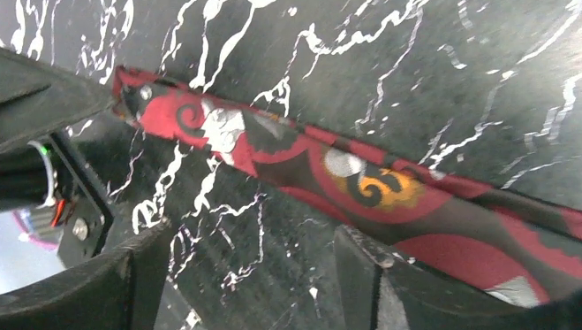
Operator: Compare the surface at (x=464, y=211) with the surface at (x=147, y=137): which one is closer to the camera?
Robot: The surface at (x=464, y=211).
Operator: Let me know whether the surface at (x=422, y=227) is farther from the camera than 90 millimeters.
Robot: Yes.
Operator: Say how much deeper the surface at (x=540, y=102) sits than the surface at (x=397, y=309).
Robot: 72 millimeters.
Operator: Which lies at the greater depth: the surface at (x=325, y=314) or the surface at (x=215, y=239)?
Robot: The surface at (x=215, y=239).
